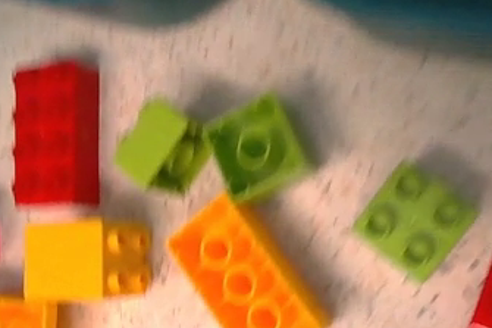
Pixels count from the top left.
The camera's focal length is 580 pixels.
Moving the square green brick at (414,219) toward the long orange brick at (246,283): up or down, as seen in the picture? down
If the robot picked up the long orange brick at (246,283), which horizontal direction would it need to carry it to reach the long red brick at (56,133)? left
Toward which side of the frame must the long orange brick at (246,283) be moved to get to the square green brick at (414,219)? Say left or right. right
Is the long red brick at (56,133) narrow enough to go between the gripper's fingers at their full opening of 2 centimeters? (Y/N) N
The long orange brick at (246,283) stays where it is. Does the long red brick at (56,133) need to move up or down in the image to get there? down
